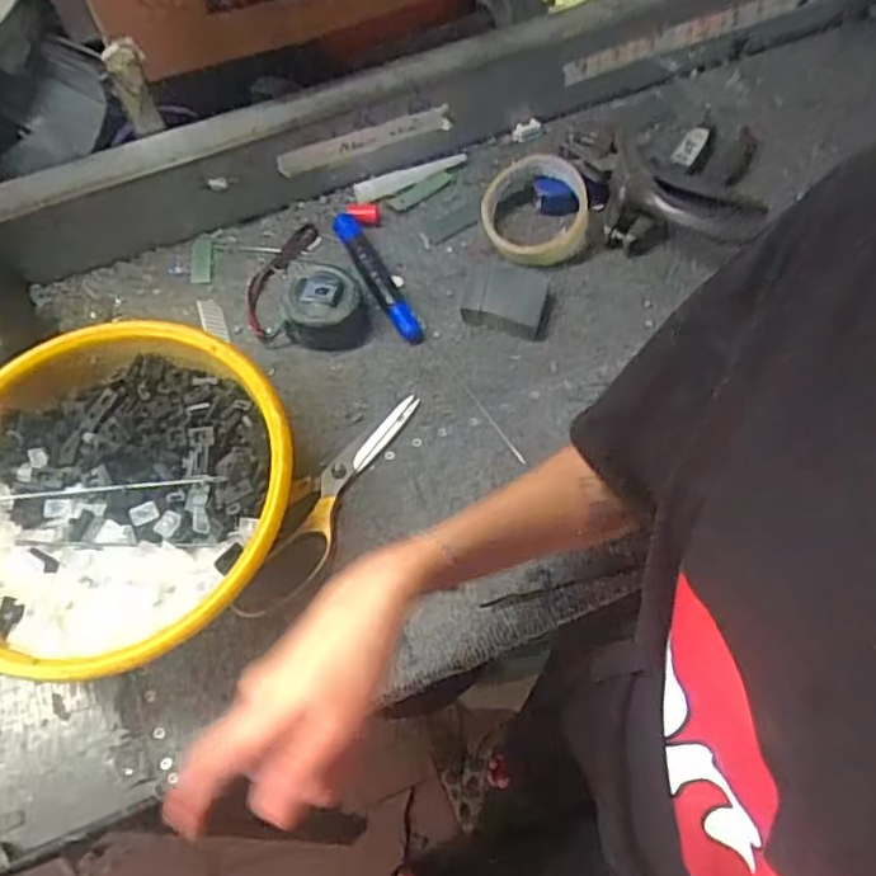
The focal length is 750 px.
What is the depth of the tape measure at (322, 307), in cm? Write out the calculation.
Edges: (283, 308), (370, 309)
Actual span across the view ≈ 6.8 cm
Span in pixels = √((370 - 283)² + (309 - 308)²) = 87 px
Distance from the camera = focal length · actual span / span in pixels = 750 · 6.8 / 87 = 58.6 cm
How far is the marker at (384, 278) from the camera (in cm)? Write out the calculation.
Edges: (338, 213), (418, 344)
Actual span across the view ≈ 12.8 cm
Span in pixels = √((418 - 338)² + (344 - 213)²) = 153 px
Distance from the camera = focal length · actual span / span in pixels = 750 · 12.8 / 153 = 62.7 cm
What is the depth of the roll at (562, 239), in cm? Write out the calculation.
Edges: (534, 154), (534, 267)
Actual span across the view ≈ 9.6 cm
Span in pixels = 267 - 154 = 113 px
Distance from the camera = focal length · actual span / span in pixels = 750 · 9.6 / 113 = 63.7 cm
